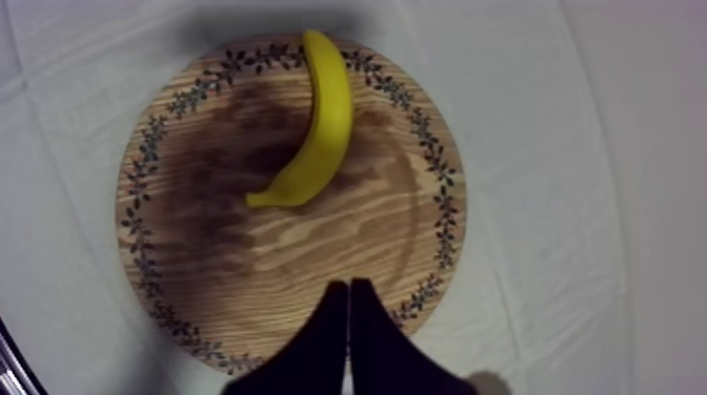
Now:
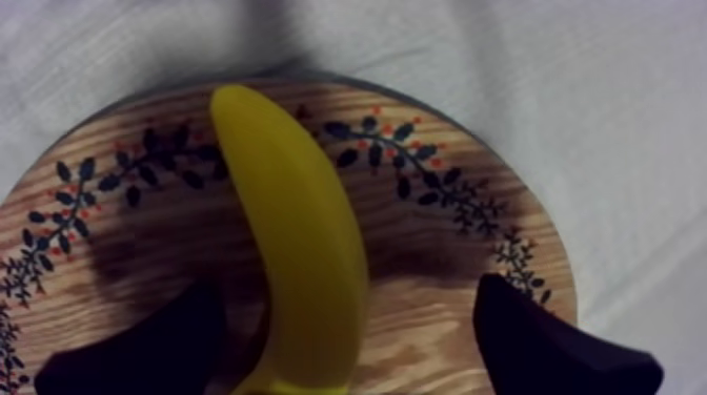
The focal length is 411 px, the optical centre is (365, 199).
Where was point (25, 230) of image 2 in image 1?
[198, 78]
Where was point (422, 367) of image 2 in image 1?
[377, 183]
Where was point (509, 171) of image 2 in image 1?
[414, 81]
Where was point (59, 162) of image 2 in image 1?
[228, 50]
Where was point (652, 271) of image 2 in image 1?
[518, 166]
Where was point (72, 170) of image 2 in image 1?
[233, 54]
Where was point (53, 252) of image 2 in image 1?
[209, 90]
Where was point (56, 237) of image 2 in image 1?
[214, 83]
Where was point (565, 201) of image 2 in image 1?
[447, 106]
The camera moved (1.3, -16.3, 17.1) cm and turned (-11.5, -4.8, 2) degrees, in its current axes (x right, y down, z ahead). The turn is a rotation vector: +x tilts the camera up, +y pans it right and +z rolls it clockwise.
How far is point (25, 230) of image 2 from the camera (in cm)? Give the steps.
Match in image 1: (198, 78)
Lens distortion: too large to triangulate
Depth by eye ≈ 11.3 cm
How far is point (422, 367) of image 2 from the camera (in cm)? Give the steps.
Match in image 1: (377, 183)
Lens distortion: too large to triangulate
Depth by eye ≈ 17.5 cm
